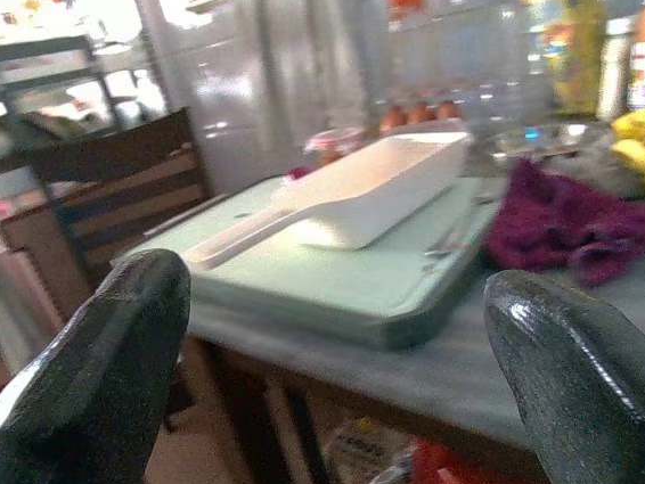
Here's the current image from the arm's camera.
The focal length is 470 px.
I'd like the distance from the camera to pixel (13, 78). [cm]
101.9 cm
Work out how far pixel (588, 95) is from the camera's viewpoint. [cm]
68.4 cm
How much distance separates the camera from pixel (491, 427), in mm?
261 mm
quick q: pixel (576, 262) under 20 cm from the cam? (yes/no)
No
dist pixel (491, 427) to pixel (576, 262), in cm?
15.2 cm
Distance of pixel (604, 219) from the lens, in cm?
35.6 cm
